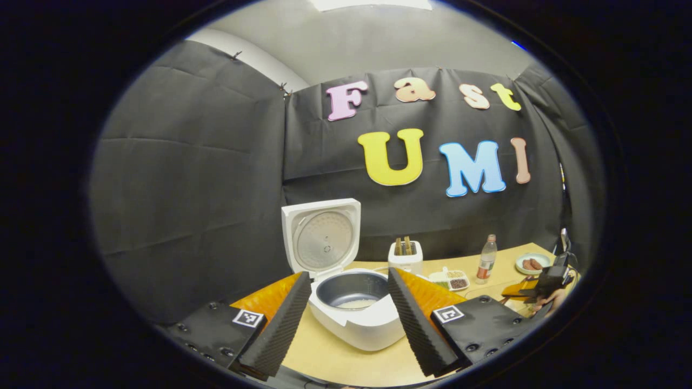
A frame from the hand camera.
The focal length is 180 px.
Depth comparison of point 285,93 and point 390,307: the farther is point 285,93.
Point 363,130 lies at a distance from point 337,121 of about 0.205 m.
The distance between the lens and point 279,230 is 1.009 m.
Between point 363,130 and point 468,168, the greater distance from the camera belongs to point 363,130.
